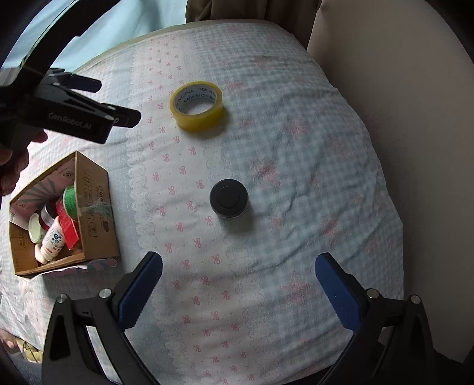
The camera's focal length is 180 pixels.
how far is it the cardboard box near x=89, y=178 to the black-lidded jar near x=229, y=195
[cm] Number only. 23.1
Wider than 2 centimetres? I mean the black-lidded jar near x=229, y=195. Yes
The cardboard box near x=89, y=178 — depth? [cm] Number only. 21.9
